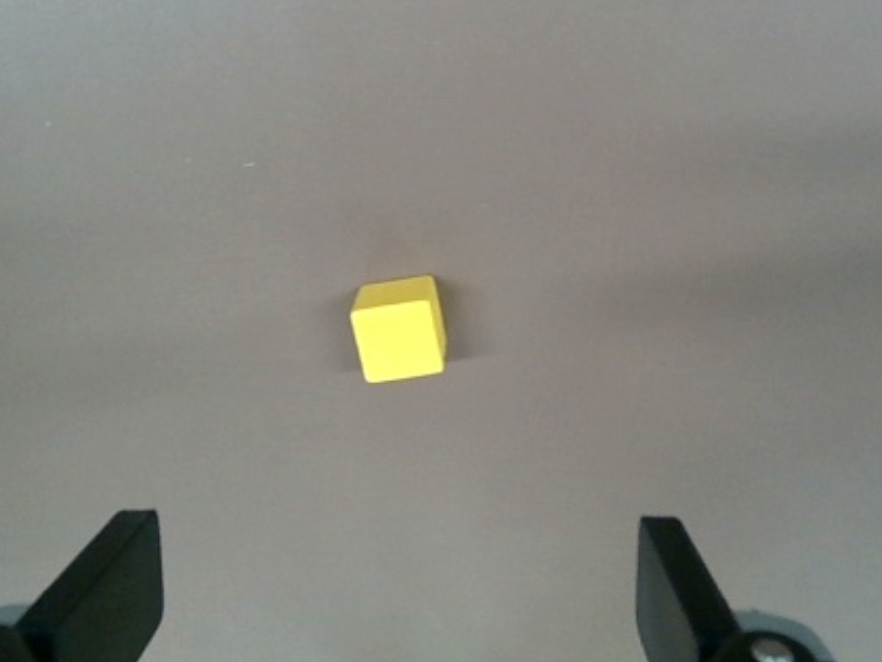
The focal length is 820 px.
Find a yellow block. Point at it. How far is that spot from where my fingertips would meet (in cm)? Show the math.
Where the fingertips would meet: pixel (407, 536), depth ≈ 16.4 cm
Yellow block: pixel (397, 312), depth ≈ 48.6 cm
Forward = object depth - fingertip depth = 48.6 - 16.4 = 32.2 cm
Right of the fingertips ≈ -2.7 cm
Down from the fingertips ≈ -1.7 cm
Total distance = sqrt(forward^2 + right^2 + down^2) = sqrt(32.2^2 + (-2.7)^2 + (-1.7)^2) = 32.4 cm
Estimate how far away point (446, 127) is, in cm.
51.1
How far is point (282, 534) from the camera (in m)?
0.604
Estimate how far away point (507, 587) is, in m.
0.612
